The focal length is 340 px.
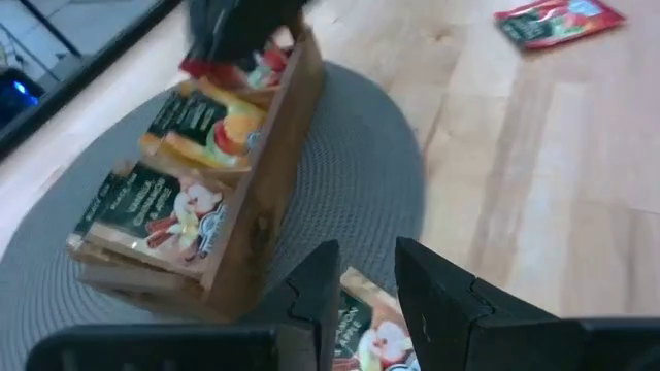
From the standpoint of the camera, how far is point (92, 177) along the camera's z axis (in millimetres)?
350

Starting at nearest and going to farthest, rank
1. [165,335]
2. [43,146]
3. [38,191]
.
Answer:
[165,335] < [38,191] < [43,146]

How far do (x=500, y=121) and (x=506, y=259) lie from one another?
0.346 ft

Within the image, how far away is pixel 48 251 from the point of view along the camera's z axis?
0.30m

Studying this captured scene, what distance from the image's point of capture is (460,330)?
0.06 metres

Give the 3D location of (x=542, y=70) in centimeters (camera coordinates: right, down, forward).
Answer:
(16.0, -9.0, 25.2)

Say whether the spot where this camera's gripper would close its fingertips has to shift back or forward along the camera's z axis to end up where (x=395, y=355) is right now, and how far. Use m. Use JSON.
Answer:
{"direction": "forward", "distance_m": 0.062}

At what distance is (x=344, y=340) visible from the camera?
18.1 centimetres

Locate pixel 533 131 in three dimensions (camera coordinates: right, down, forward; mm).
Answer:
(135, -39, 224)

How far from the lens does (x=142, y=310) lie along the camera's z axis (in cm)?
23.7

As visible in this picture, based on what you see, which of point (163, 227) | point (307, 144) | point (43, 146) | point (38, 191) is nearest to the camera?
point (163, 227)

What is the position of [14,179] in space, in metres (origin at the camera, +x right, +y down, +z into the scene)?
(-0.376, -0.011, 0.390)

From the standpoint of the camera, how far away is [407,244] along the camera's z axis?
0.10 m

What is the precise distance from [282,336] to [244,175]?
0.18 metres

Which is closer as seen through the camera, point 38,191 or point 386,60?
point 386,60

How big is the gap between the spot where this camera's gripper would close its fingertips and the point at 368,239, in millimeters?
104

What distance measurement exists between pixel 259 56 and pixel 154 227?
157 millimetres

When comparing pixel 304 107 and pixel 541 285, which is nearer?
pixel 541 285

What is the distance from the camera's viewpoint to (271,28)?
131mm

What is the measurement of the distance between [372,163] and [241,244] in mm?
110

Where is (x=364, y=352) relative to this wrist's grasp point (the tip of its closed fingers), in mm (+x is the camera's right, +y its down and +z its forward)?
(7, 68, 66)

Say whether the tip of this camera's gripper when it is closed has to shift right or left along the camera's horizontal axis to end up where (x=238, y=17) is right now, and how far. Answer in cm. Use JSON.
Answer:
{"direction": "left", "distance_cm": 4.6}

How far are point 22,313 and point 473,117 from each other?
1.265ft

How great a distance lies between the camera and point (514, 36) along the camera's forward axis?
28.0 cm

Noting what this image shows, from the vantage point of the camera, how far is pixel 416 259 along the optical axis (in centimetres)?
8.7

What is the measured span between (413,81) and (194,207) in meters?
0.20
